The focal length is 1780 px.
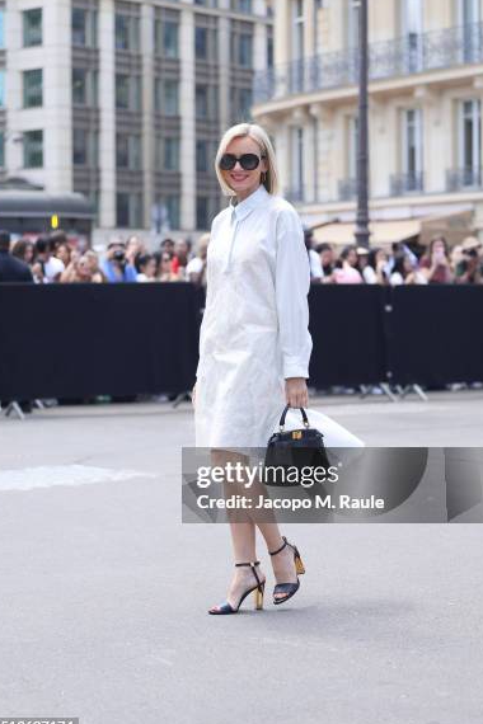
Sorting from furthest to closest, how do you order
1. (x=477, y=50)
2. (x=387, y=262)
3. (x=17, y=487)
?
(x=477, y=50) > (x=387, y=262) > (x=17, y=487)

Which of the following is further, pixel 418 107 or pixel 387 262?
pixel 418 107

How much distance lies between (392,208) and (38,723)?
43.1 m

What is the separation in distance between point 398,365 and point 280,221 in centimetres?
1286

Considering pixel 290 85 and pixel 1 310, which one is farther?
pixel 290 85

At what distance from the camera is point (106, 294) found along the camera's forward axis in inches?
705

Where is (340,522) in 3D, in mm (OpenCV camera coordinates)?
(550, 898, 9972)

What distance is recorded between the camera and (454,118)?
46.6 meters

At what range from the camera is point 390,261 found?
22902 millimetres

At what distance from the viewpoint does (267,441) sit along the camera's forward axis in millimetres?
6997

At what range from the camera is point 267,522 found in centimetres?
714

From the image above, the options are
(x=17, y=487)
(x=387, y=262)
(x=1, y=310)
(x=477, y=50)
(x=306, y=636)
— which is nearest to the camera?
(x=306, y=636)

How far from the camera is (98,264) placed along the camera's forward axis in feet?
65.2

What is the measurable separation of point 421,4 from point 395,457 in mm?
35381

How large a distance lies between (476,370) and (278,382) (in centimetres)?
1366

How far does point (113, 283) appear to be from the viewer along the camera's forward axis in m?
17.9

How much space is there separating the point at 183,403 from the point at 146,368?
1.27 metres

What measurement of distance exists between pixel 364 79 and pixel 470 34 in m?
17.0

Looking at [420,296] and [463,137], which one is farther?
[463,137]

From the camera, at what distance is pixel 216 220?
7182 millimetres

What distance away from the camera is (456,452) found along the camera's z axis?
13.3 meters

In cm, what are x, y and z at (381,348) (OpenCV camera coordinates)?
(154, -15, 1961)

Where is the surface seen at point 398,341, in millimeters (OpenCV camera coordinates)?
(1727, -231, 19624)
